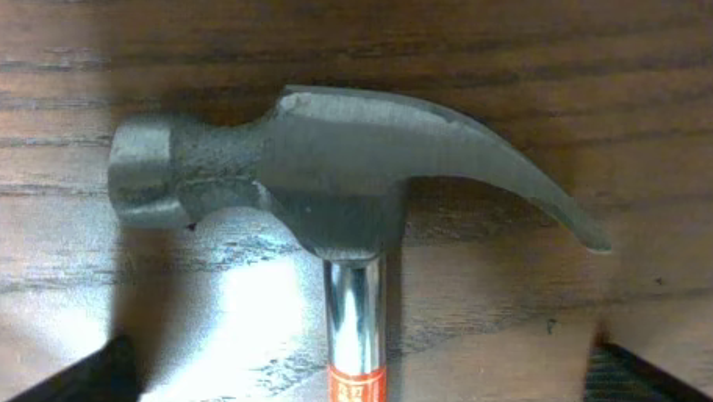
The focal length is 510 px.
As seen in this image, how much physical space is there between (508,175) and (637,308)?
42 millimetres

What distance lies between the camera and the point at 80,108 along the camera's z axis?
0.076 meters

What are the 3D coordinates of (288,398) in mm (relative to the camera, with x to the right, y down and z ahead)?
(-13, 39, 99)

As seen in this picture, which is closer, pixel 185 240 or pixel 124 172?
pixel 124 172

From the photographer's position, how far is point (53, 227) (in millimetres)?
84

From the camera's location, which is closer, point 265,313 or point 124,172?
point 124,172

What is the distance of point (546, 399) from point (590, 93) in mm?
60

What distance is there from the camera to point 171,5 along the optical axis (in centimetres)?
7.0

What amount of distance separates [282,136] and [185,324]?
4.8cm

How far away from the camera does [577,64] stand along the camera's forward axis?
2.84 inches

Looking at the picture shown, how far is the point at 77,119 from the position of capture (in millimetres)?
76

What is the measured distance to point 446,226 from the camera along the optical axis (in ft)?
0.273

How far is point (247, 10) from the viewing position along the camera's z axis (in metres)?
0.070

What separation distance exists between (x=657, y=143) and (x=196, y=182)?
68 millimetres

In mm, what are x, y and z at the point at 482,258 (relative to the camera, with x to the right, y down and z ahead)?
(21, 10, 86)

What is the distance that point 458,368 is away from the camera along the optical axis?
0.313ft

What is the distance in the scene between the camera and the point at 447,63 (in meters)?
0.072

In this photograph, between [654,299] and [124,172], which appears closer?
[124,172]

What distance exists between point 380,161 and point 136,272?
5.1 cm

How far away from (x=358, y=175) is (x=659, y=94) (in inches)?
1.85

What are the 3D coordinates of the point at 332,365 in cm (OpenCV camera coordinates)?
(-0.4, 2.7, 8.2)
